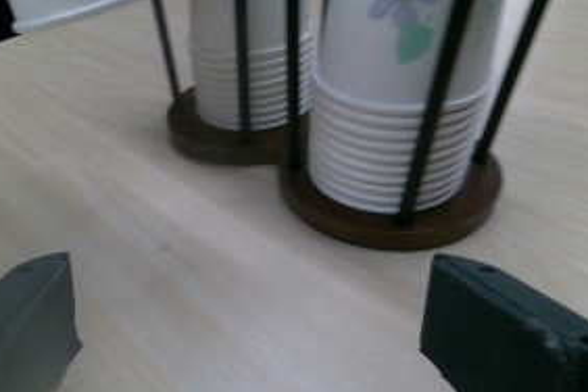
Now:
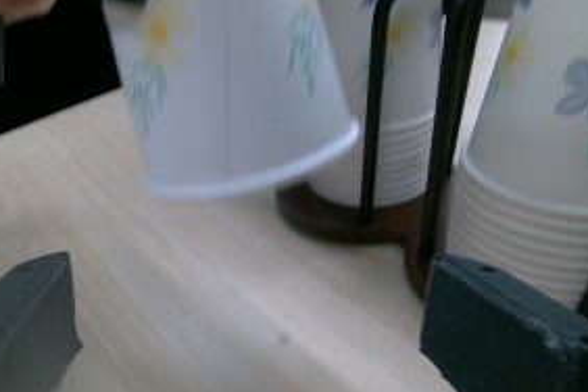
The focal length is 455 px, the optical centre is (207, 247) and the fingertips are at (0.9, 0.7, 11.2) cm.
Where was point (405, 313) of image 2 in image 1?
[274, 220]
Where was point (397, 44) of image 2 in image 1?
out of view
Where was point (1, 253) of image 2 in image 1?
out of view
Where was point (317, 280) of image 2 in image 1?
[200, 197]
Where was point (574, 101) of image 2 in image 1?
[381, 5]
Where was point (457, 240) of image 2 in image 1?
[315, 150]
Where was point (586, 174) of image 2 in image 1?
[396, 72]
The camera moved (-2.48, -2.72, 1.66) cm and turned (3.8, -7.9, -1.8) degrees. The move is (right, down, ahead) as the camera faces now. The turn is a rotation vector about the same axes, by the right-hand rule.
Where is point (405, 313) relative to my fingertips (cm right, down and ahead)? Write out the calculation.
Match in image 1: (274, 220)
Lens distortion: small
With the camera's turn undone = (274, 220) rotated by (-3.8, 7.9, 1.8) degrees = (340, 253)
Shift in x = 340 - 405 = -65 px
Pixels from centre = 340 - 207 = 133 px
Depth = (focal length * move right - pixels from centre * move ahead) / shift = (455 * (-2.48) - 133 * 1.66) / (-65) = (-1128.4 - 220.78) / (-65) = -1349.18 / (-65) = 20.8 cm
Right of the camera = (x - centre x) * depth / focal length = (405 - 207) * 20.8 / 455 = 9.1 cm
Down from the camera = (y - centre y) * depth / focal length = (313 - 247) * 20.8 / 455 = 3.0 cm
From the fingertips = (right, down, depth) - fingertips = (9.1, 3.0, 20.8) - (0.9, 0.7, 11.2) = (8.2, 2.3, 9.6) cm
Between the fingers? no
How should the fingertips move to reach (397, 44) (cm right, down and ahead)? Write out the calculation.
Match in image 1: out of view, so can't triangulate
Depth ~ 19.9 cm
Right of the camera = (x - centre x) * depth / focal length = (397 - 207) * 19.9 / 455 = 8.3 cm
Down from the camera = (y - centre y) * depth / focal length = (44 - 247) * 19.9 / 455 = -8.9 cm
From the fingertips = (right, down, depth) - fingertips = (8.3, -8.9, 19.9) - (0.9, 0.7, 11.2) = (7.4, -9.6, 8.7) cm
Between the fingers? no
